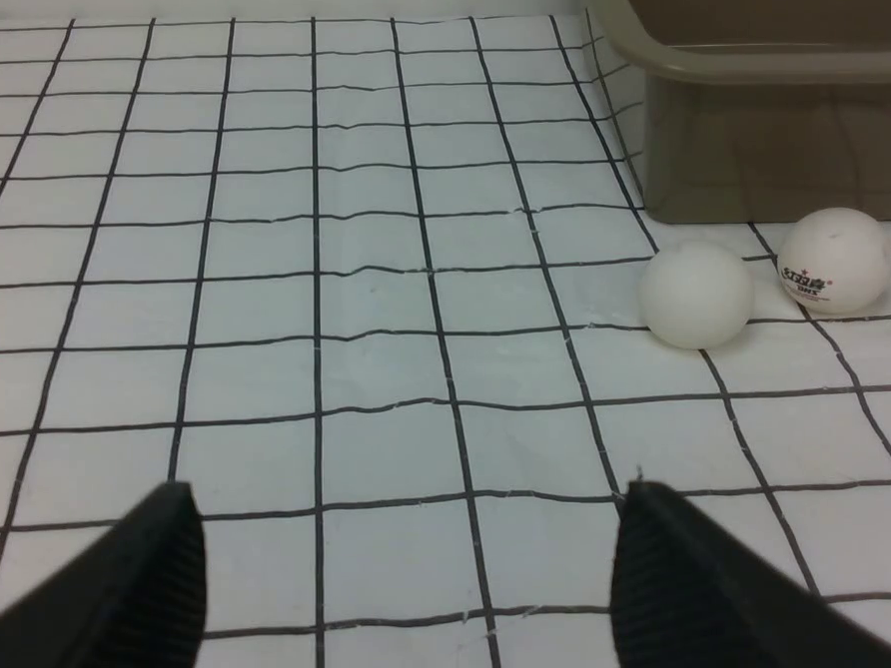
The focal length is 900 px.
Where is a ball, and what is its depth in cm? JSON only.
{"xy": [696, 280], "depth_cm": 32.4}
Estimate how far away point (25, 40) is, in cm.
53.4
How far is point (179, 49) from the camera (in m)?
0.53
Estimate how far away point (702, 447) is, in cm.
30.5
